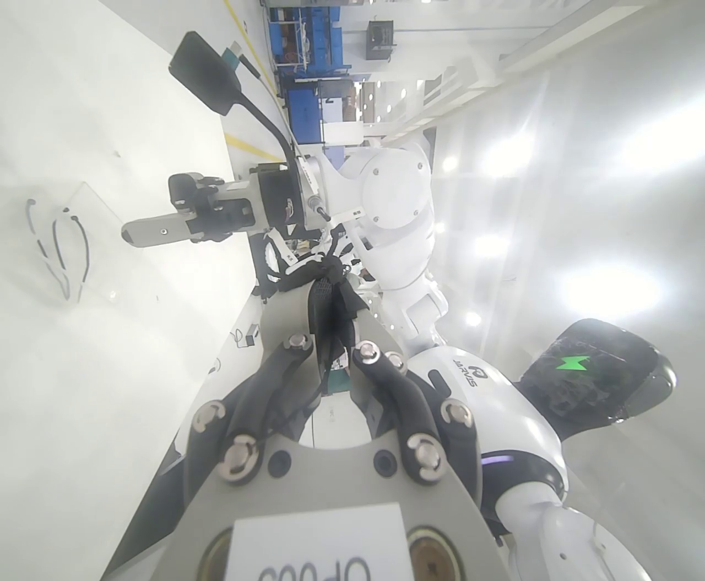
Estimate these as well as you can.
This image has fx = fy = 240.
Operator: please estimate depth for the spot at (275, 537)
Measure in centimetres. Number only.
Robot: 4.9
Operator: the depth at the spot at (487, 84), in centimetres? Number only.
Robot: 423.4
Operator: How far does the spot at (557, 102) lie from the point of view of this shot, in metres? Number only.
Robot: 3.496
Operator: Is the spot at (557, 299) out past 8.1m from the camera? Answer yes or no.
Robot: No.
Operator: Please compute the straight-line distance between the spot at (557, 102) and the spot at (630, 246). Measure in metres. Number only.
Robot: 2.251
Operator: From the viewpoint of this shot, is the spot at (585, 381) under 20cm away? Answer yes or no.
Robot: No.
